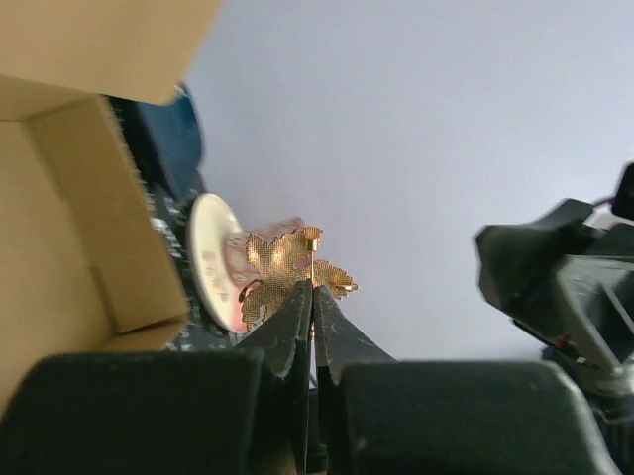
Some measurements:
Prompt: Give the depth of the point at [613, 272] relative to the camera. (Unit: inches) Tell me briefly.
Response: It's 7.9 inches away.

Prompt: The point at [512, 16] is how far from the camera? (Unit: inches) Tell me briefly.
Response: Looks like 22.1 inches.

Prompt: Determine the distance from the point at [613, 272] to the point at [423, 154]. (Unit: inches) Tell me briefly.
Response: Roughly 18.4 inches in a straight line.

